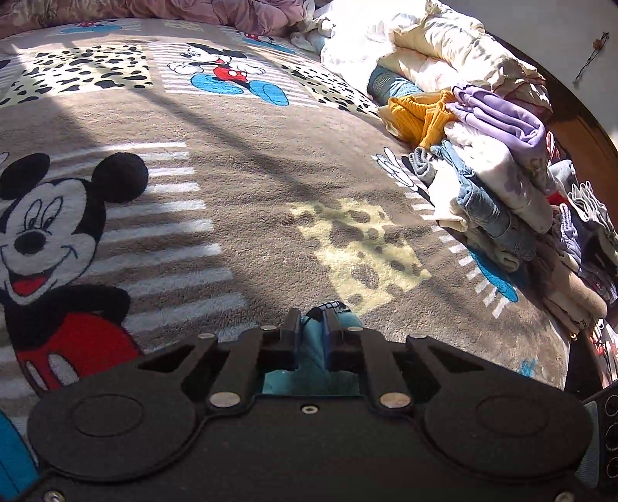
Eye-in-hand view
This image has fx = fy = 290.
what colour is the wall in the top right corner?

greyish white

ok so the spot at [145, 385] and the spot at [367, 62], which one is further away from the camera in this shot

spot at [367, 62]

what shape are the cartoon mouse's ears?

round

From the camera, how far is the cream duvet at pixel [417, 50] (centimeters)?

67.2

Give me the range from the camera to the spot at [151, 112]. (in centimeters)

28.7

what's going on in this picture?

a black gripper is over a bed with a cartoon mouse blanket, with piles of folded clothes and a bunched-up duvet along the right side.

